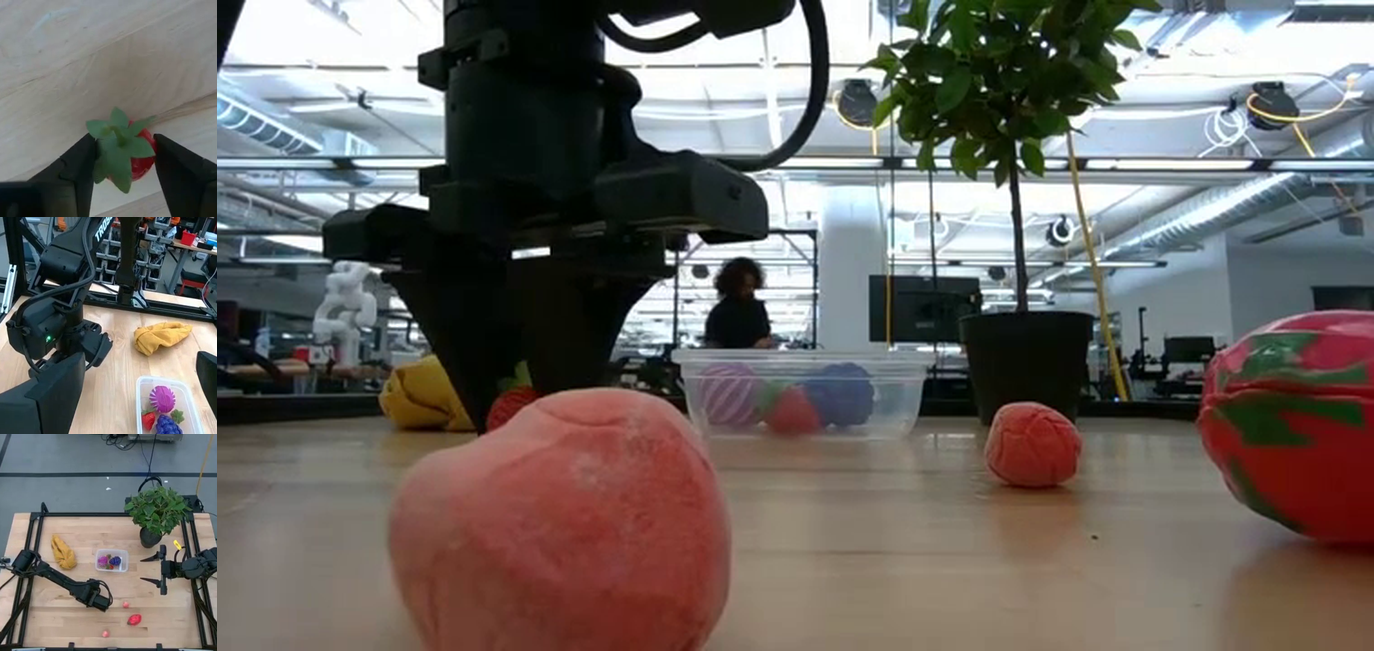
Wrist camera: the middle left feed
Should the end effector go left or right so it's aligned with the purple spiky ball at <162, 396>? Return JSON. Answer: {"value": "right"}
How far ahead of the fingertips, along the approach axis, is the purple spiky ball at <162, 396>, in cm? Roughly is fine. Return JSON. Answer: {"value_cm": 23}
